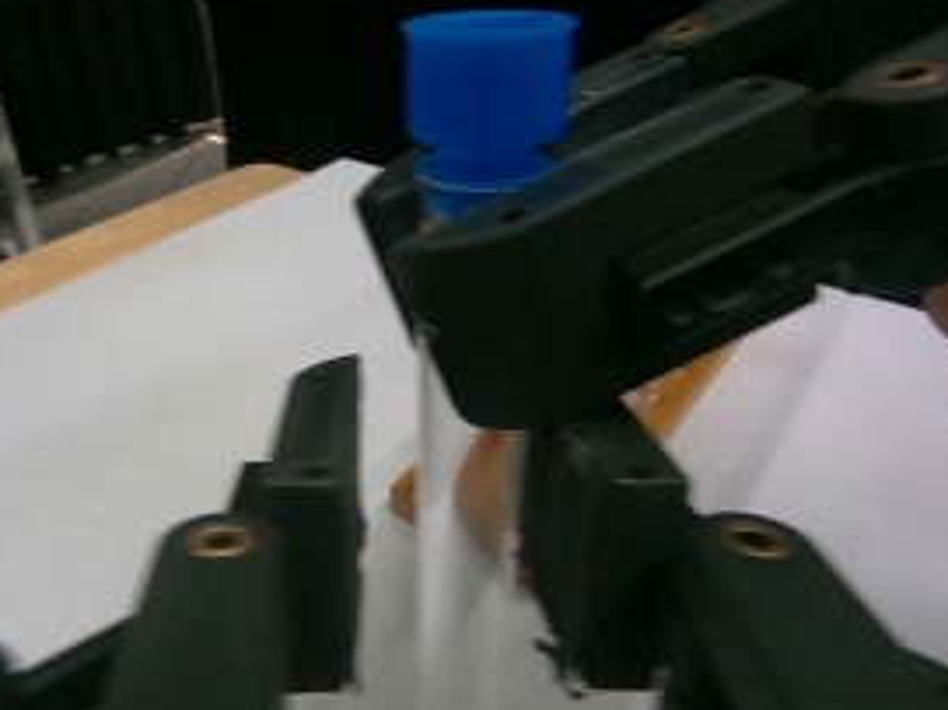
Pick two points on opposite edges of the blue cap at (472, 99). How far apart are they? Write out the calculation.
Physical span ≈ 1.6 cm
Edges: (407, 99), (568, 99)
Span in pixels = 568 - 407 = 161 px
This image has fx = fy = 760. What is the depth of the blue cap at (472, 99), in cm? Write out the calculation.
Distance from the camera = focal length * physical span / span in pixels = 760 * 1.6 / 161 = 7.6 cm
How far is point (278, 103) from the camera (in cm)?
139.0
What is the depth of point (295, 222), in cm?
50.5
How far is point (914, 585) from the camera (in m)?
0.256
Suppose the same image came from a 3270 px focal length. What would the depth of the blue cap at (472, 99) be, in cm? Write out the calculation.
Distance from the camera = focal length * physical span / span in pixels = 3270 * 1.6 / 161 = 32.5 cm
